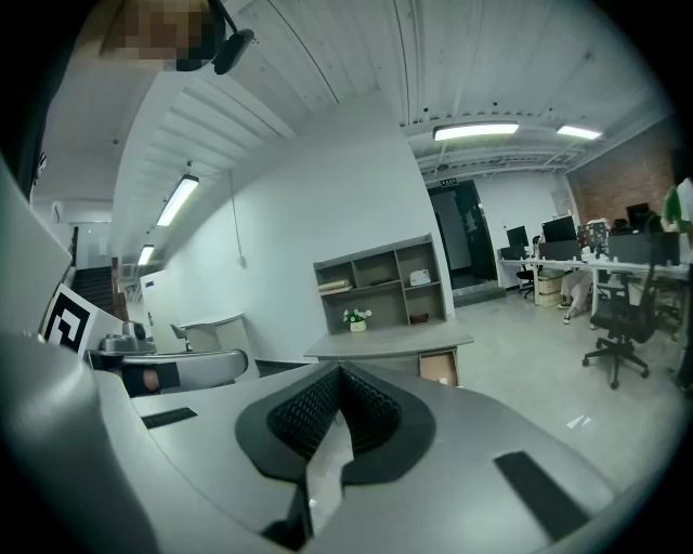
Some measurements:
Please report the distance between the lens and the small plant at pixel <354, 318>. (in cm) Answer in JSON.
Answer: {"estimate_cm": 119.5}
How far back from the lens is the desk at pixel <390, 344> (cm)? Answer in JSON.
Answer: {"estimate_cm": 89.4}
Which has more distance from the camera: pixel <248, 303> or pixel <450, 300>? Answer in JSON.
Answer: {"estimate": "pixel <248, 303>"}
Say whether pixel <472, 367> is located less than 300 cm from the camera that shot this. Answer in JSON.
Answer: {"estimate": true}
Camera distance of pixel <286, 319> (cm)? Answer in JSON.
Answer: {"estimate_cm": 154.5}
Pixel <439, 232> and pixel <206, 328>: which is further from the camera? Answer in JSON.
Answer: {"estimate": "pixel <206, 328>"}
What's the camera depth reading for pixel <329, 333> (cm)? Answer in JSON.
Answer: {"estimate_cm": 127.9}
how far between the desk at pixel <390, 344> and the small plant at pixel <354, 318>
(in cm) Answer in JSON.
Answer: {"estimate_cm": 36.7}
